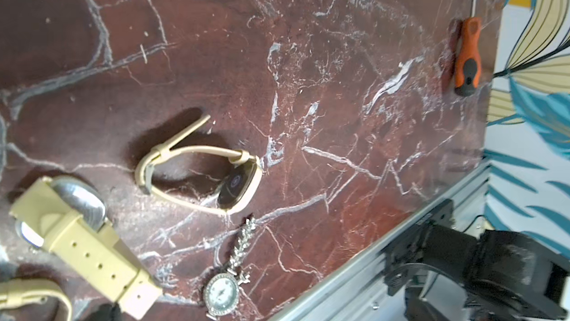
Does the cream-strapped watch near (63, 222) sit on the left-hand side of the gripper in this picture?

yes

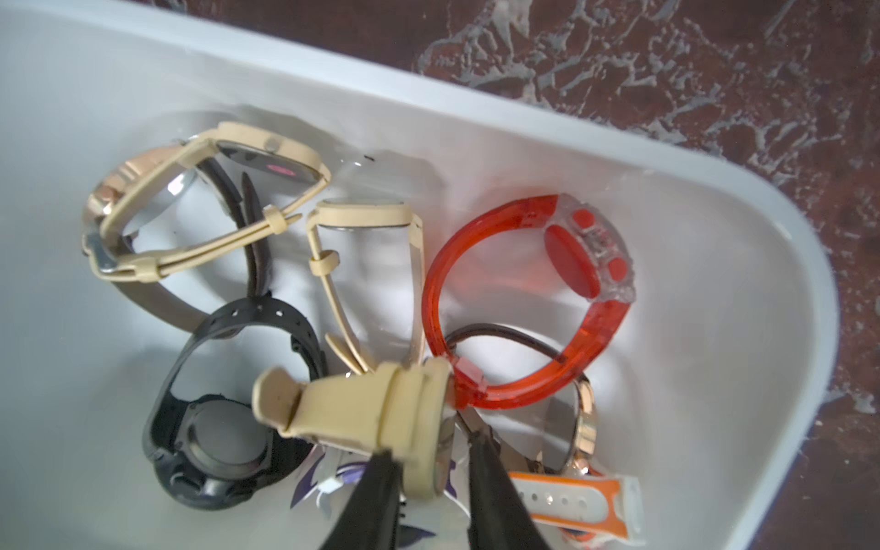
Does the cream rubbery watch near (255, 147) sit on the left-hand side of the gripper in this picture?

yes

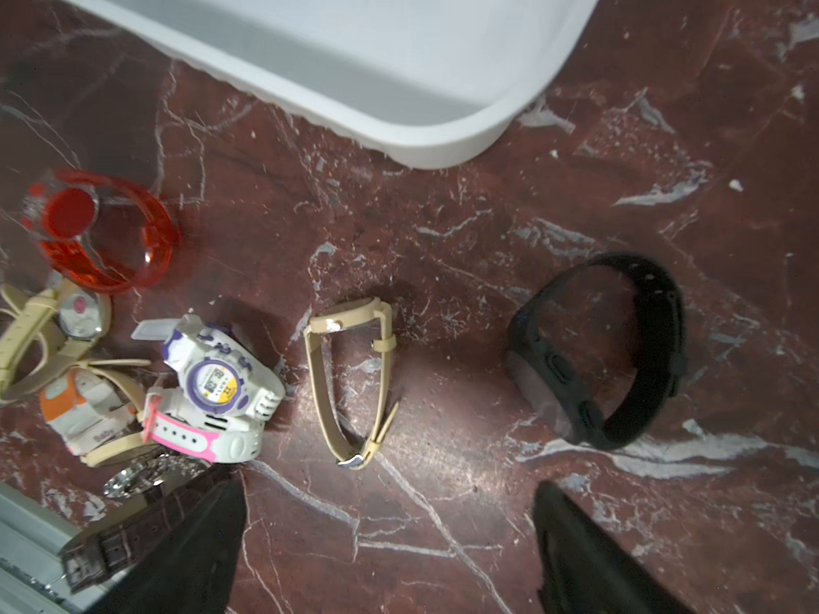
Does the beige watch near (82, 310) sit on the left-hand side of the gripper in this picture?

yes

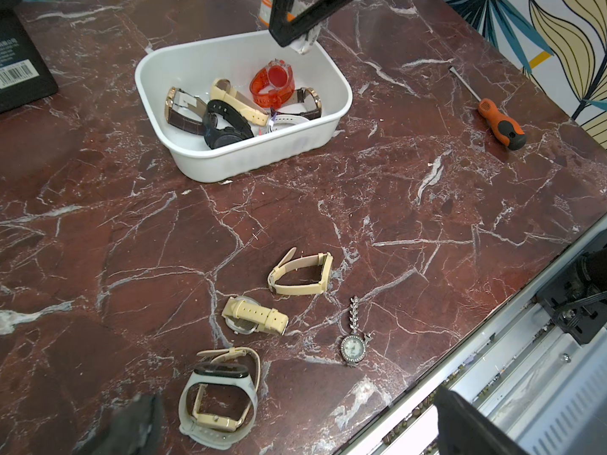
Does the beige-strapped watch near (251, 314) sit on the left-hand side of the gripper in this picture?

yes

